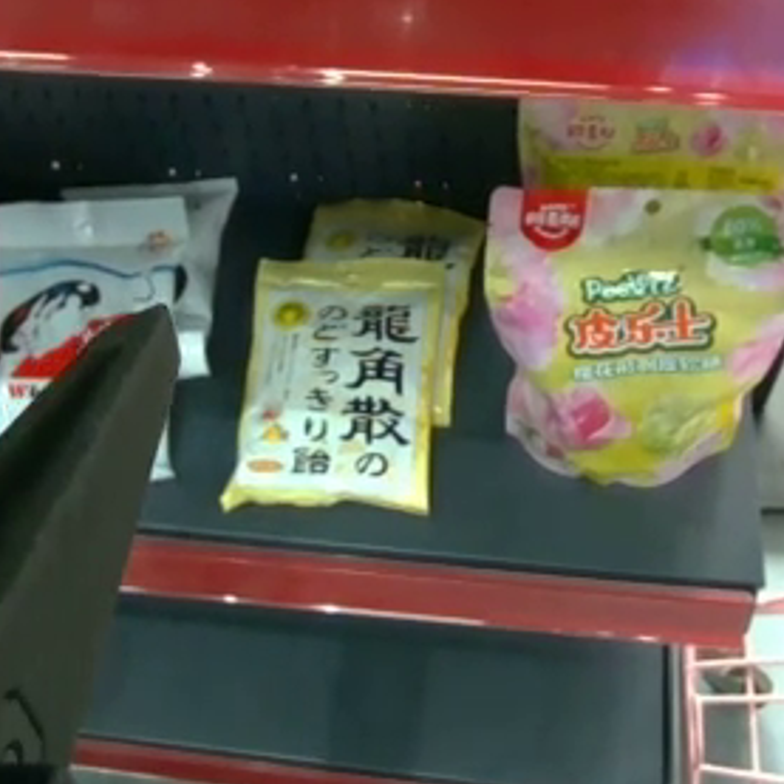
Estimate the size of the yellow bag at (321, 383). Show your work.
True size ≈ 12.4 cm
Endpoints: (248, 378), (431, 392)
Size in pixels = √((431 - 248)² + (392 - 378)²) = 184 px
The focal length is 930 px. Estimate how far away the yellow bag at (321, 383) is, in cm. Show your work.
Distance = focal length · true size / size in pixels = 930 · 12.4 / 184 = 62.7 cm
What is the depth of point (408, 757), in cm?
90.2
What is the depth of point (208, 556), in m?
0.593
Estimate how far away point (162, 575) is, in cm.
60.3
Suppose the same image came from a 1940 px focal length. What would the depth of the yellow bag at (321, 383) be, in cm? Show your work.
Distance = focal length · true size / size in pixels = 1940 · 12.4 / 184 = 130.7 cm
